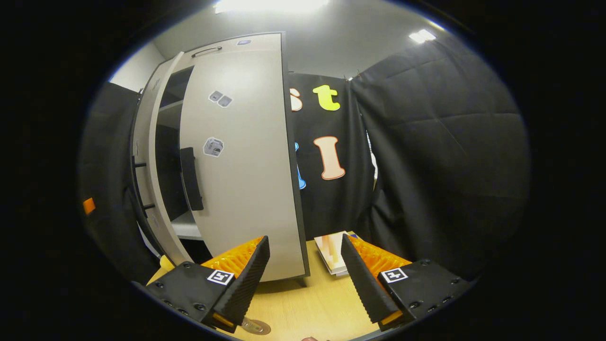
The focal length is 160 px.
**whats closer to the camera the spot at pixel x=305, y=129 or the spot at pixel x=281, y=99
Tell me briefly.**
It's the spot at pixel x=281, y=99.

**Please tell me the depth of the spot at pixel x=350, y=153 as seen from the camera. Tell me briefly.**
The spot at pixel x=350, y=153 sits about 100 centimetres away.

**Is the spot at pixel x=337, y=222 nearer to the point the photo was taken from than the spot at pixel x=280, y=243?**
No.

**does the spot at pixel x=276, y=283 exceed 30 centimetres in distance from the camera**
Yes.

